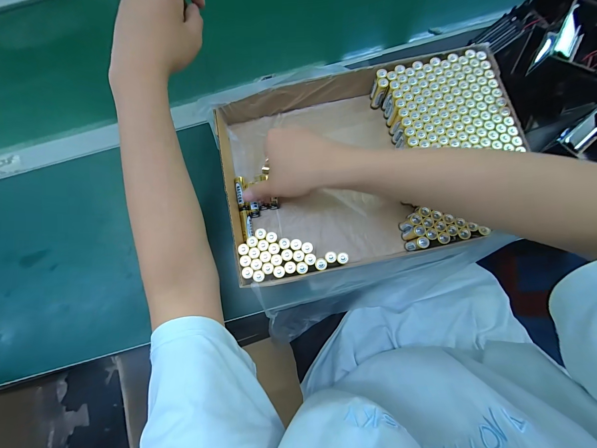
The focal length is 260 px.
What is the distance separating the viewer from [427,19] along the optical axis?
2.325 ft

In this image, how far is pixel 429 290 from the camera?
15.32 inches

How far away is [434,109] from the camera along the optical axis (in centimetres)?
33.9

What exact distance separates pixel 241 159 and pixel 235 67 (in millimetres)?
899

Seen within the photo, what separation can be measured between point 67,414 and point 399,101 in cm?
90.4

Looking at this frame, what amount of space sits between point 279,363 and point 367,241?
1.044 feet

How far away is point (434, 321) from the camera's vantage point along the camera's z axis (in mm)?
376

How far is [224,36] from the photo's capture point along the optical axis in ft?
3.275

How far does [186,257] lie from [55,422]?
61.8 cm

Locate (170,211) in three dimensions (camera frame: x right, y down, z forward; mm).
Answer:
(-142, -14, 288)

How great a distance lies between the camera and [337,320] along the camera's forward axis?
0.428 meters

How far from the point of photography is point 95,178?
427mm

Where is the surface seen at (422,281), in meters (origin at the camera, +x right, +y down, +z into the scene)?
(0.181, 0.083, 0.377)

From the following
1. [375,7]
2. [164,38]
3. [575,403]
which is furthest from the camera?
[375,7]

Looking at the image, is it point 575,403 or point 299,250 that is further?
point 299,250

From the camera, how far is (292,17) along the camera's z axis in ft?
3.041

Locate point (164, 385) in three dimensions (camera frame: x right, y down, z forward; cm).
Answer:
(-11.5, 13.7, 22.1)

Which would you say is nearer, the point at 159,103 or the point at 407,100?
the point at 159,103

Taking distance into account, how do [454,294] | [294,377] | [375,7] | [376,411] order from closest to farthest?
[376,411], [454,294], [294,377], [375,7]

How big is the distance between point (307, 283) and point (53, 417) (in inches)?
26.35

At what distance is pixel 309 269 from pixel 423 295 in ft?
0.684

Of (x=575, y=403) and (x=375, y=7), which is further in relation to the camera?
(x=375, y=7)

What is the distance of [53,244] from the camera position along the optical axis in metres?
0.395
